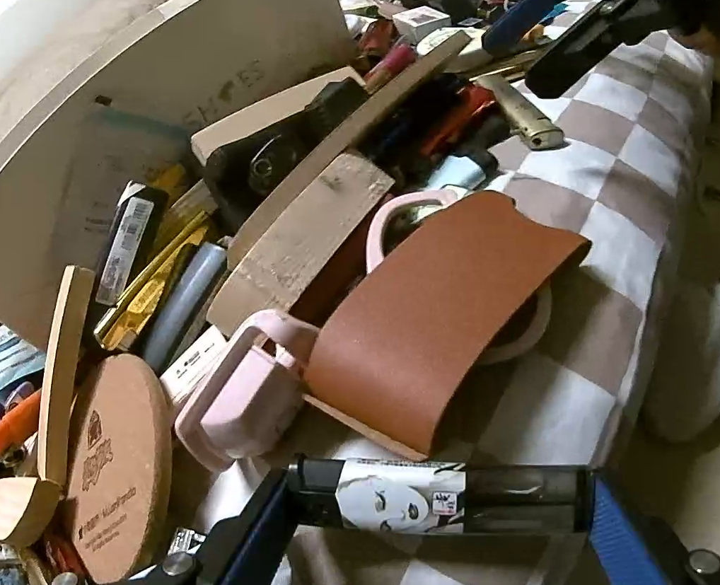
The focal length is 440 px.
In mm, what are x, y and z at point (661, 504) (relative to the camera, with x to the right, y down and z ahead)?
(222, 153, 237)

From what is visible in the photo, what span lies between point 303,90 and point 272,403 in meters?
0.168

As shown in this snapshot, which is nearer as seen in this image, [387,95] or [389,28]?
[387,95]

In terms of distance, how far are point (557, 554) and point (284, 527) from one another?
87mm

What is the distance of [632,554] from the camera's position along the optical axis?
62mm

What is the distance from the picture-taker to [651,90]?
0.211 meters

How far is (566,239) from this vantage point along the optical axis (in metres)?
0.134

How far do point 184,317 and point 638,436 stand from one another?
31.7 centimetres

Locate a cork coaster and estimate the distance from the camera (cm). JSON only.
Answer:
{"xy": [114, 477], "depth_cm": 13.5}

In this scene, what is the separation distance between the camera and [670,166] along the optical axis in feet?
0.601

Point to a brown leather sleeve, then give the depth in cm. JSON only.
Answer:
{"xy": [447, 313], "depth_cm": 12.1}

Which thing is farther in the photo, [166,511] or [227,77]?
[227,77]

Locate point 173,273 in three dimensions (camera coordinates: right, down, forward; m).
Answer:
(-0.086, -0.011, 0.188)

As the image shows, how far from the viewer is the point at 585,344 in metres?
0.136

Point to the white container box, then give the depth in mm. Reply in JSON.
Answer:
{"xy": [159, 86], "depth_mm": 206}

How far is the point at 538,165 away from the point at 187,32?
206mm

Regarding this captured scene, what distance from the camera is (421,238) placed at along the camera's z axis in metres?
0.137

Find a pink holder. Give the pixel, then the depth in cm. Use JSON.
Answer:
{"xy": [250, 398], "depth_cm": 11.8}

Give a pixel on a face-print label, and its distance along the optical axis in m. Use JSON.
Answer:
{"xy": [433, 500], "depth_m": 0.097}

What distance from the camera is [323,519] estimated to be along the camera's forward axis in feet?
0.340

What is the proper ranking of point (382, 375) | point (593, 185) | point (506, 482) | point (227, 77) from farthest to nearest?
point (227, 77), point (593, 185), point (382, 375), point (506, 482)

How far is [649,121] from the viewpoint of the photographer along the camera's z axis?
19.6 centimetres
